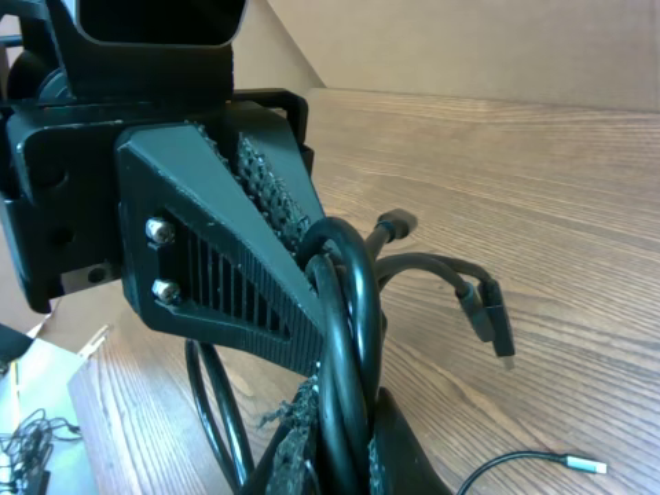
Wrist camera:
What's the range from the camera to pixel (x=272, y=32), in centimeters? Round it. Roughly 93 cm
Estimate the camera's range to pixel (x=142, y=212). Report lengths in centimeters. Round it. Roughly 12 cm
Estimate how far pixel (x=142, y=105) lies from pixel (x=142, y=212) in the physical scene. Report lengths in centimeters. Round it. Roughly 3 cm
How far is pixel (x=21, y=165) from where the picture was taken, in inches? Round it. Roughly 4 in
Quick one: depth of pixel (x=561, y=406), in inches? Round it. Roughly 15 in
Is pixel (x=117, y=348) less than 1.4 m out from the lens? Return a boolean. True
